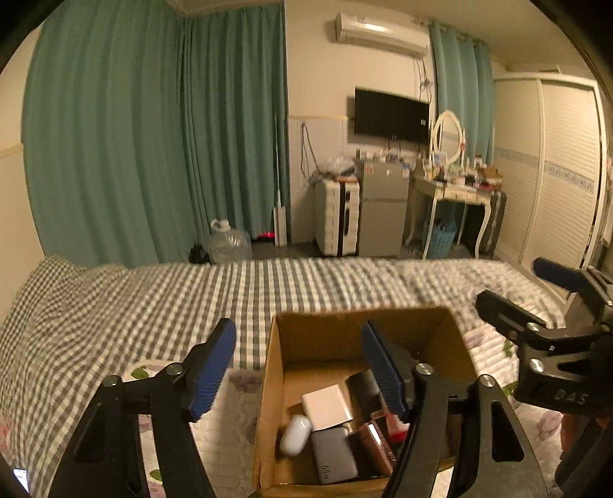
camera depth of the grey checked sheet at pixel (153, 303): 0.38 m
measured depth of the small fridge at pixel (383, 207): 1.73 m
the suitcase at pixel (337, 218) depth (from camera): 1.72 m
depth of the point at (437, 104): 1.60 m
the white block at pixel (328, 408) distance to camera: 0.23 m
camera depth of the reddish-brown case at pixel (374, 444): 0.17 m
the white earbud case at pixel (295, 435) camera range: 0.20 m
